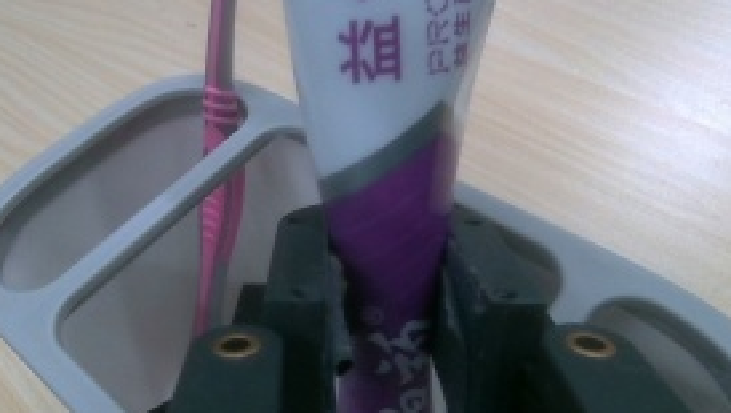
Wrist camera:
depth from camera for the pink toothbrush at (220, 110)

The pink toothbrush at (220, 110) sits about 13.7 cm away.

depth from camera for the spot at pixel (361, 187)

The spot at pixel (361, 187) sits about 8.3 cm away.

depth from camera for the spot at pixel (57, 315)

The spot at pixel (57, 315) sits about 10.2 cm away.

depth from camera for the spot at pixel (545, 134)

The spot at pixel (545, 134) sits about 28.5 cm away.

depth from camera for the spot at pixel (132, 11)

The spot at pixel (132, 11) sits about 37.8 cm away.

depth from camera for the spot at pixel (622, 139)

The spot at pixel (622, 139) sits about 28.1 cm away.

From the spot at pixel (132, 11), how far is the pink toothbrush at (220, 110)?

~29.1 cm

